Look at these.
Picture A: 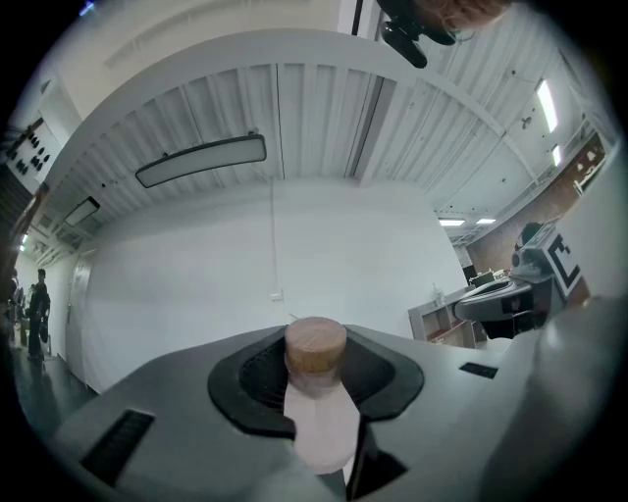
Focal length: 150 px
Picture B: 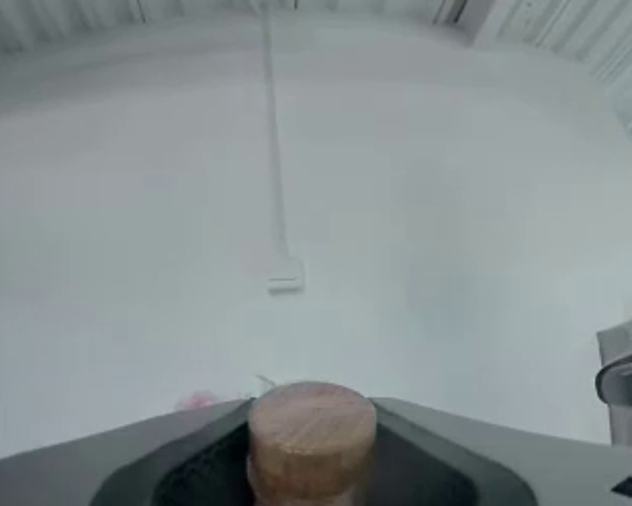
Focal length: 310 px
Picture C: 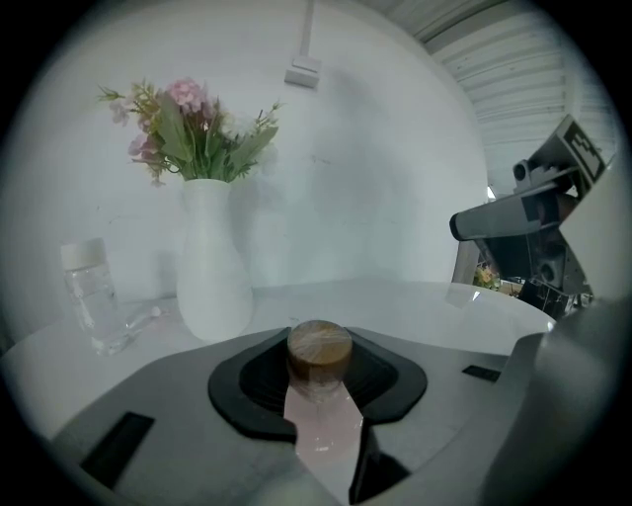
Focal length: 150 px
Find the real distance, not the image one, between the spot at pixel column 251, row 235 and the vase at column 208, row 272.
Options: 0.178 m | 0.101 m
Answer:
0.178 m
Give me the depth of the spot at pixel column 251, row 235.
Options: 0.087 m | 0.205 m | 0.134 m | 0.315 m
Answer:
0.315 m
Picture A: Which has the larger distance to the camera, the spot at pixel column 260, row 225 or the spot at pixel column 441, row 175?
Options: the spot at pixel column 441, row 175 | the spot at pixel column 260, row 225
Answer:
the spot at pixel column 441, row 175
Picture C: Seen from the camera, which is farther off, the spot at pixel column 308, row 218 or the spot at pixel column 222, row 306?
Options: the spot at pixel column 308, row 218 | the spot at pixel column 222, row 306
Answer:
the spot at pixel column 308, row 218
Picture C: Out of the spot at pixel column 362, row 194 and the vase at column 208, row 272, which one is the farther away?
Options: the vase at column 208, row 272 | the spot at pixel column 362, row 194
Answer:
the spot at pixel column 362, row 194
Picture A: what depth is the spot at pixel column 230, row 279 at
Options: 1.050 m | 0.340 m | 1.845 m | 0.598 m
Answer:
1.050 m
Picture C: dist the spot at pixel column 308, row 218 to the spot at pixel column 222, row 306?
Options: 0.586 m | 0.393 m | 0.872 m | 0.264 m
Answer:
0.264 m
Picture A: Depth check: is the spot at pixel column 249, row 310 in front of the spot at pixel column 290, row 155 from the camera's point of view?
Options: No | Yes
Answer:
Yes
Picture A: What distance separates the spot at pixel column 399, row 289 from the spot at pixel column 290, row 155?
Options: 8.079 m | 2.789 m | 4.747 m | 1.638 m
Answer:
1.638 m
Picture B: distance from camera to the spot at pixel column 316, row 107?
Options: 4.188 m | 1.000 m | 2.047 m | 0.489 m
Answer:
1.000 m
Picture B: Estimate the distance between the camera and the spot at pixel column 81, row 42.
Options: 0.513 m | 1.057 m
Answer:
1.057 m
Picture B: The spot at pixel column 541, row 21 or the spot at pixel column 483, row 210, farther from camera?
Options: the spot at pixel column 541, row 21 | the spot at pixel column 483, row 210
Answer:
the spot at pixel column 541, row 21
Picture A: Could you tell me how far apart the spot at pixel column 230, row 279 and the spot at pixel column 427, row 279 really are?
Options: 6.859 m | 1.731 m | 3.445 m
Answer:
1.731 m
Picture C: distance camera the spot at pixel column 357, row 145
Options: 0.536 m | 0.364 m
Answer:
0.364 m
